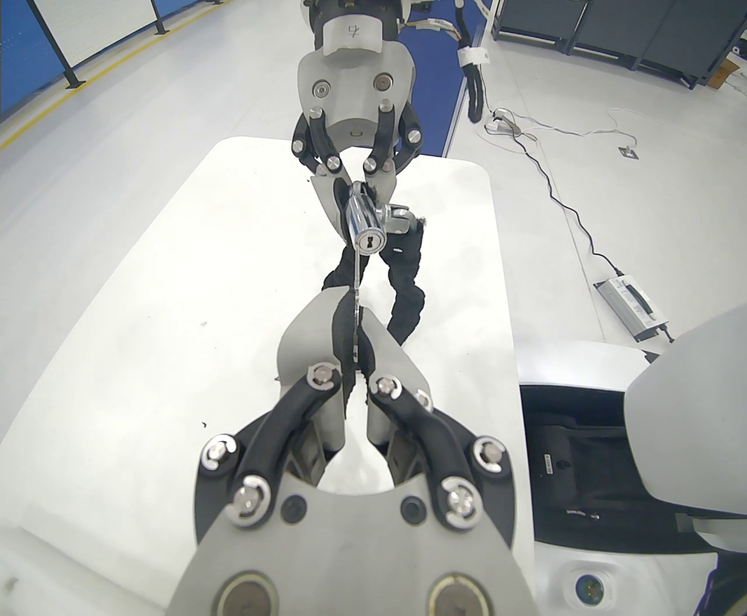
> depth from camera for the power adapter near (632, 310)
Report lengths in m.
1.025 m
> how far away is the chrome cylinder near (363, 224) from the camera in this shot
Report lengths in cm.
15.2 cm
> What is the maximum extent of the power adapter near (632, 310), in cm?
27.2 cm
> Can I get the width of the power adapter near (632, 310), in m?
0.140 m
